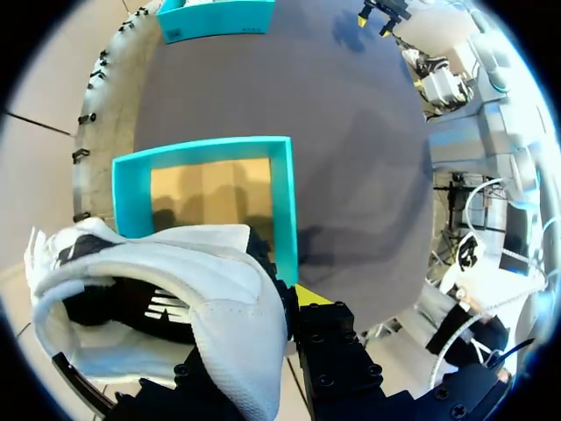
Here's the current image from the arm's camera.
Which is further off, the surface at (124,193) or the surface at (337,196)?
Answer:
The surface at (337,196)
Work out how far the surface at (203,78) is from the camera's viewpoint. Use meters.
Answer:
0.340 m
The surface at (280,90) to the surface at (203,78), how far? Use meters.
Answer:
0.197 m
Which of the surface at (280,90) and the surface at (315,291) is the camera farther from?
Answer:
The surface at (315,291)
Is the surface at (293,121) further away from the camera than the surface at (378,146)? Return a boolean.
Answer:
False
